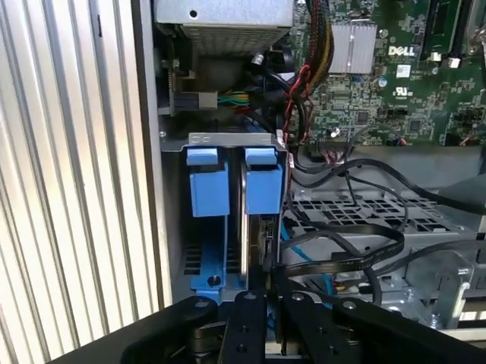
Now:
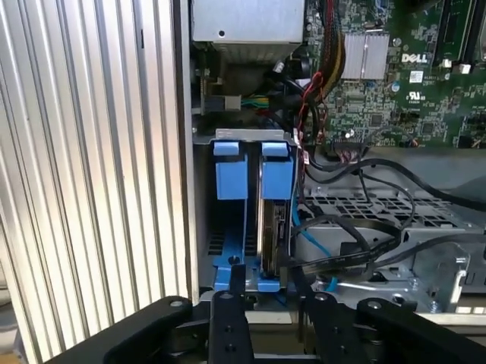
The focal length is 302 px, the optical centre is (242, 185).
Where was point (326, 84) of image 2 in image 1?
[312, 79]
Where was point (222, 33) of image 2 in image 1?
[193, 14]
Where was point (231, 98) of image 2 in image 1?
[206, 95]
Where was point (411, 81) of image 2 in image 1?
[398, 76]
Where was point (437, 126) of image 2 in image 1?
[423, 123]
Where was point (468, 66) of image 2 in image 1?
[457, 60]
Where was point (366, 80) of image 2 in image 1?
[352, 75]
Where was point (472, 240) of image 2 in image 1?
[472, 248]
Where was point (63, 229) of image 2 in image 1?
[14, 247]
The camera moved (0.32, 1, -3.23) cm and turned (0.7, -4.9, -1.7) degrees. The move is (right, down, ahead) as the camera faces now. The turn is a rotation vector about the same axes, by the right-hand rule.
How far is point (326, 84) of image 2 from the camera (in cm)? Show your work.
Match in image 1: (312, 79)
Lens distortion: small
Without the rotation = (312, 79) rotated by (-0.7, 4.9, 1.7) degrees = (343, 83)
Parallax in x = 343 − 326 = 17 px
Pixels from centre = 343 − 242 = 101 px
Depth = (focal length × move right − pixels from centre × move ahead) / parallax = (302 × 0.32 − 101 × (-3.23)) / 17 = (96.64 − (-326.23)) / 17 = 422.87 / 17 = 24.9 cm
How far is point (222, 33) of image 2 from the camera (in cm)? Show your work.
Match in image 1: (193, 14)
Lens distortion: small
Without the rotation = (193, 14) rotated by (-0.7, 4.9, 1.7) degrees = (224, 19)
Parallax in y = 19 − 33 = -14 px
Pixels from centre = 19 − 185 = -166 px
Depth = (focal length × move down − pixels from centre × move ahead) / parallax = (302 × 1 − (-166) × (-3.23)) / (-14) = (302 − 536.18) / (-14) = -234.18 / (-14) = 16.7 cm
